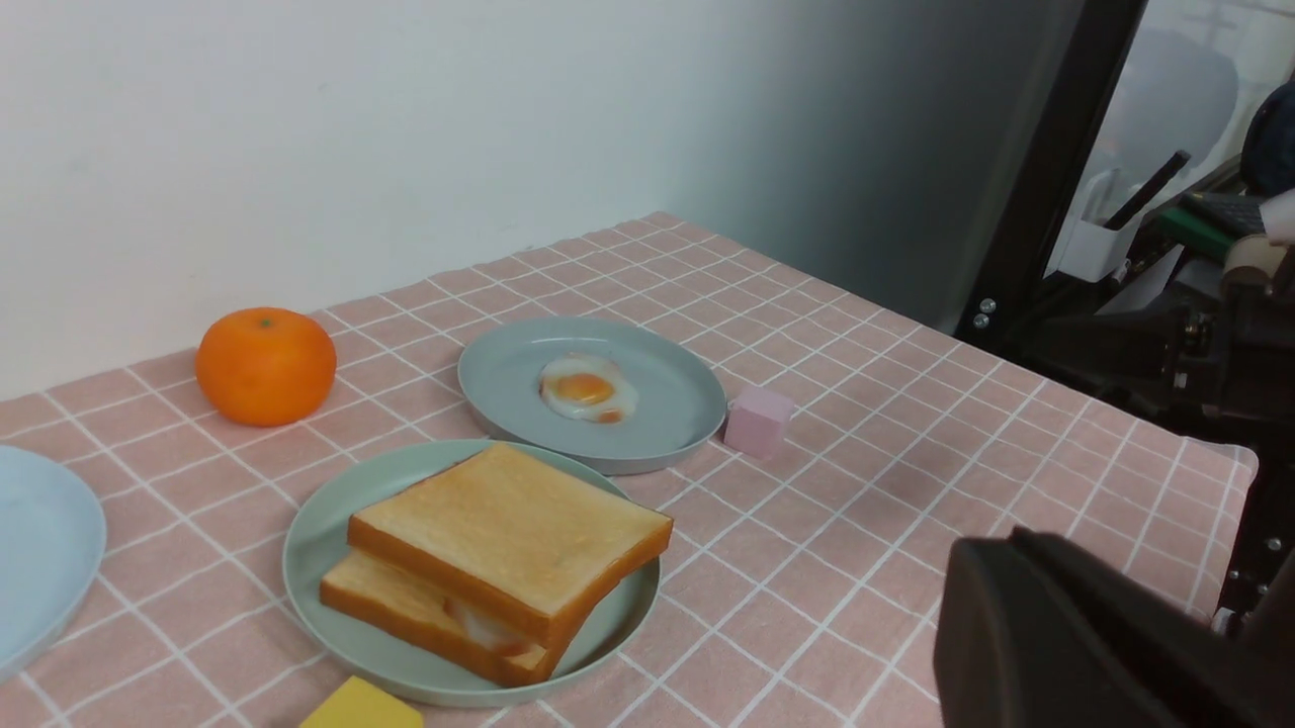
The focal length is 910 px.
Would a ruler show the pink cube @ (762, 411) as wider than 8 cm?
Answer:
Nope
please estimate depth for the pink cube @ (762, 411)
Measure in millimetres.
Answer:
617 mm
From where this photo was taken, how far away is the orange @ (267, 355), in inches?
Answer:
20.8 in
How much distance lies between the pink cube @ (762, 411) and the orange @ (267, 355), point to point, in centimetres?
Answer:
31.1 cm
